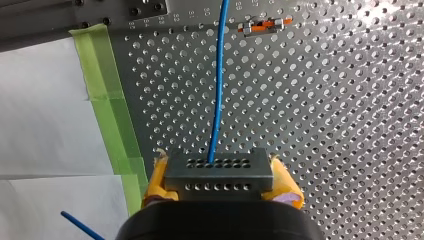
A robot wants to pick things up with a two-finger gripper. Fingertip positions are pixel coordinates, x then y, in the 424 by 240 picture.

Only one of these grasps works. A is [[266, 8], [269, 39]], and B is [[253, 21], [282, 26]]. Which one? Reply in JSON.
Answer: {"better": "A", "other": "too_narrow"}

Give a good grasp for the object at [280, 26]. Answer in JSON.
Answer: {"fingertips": [[263, 5], [266, 43]]}

